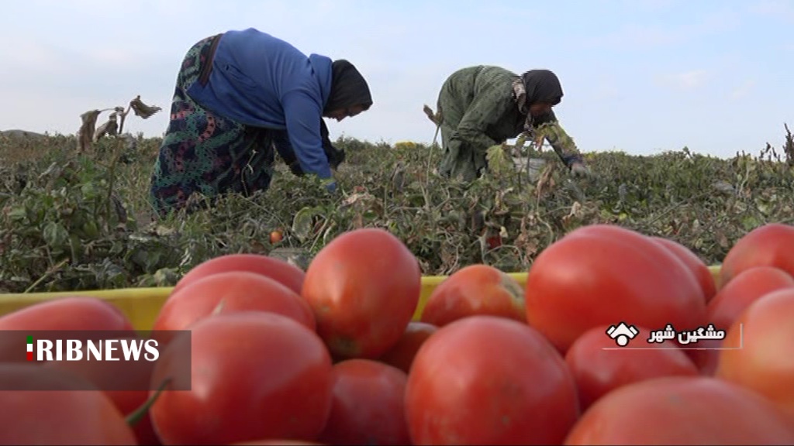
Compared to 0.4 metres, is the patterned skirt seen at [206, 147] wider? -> Yes.
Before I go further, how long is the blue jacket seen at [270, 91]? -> 0.71 metres or so.
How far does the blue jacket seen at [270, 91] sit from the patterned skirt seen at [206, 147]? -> 0.38 metres or so.
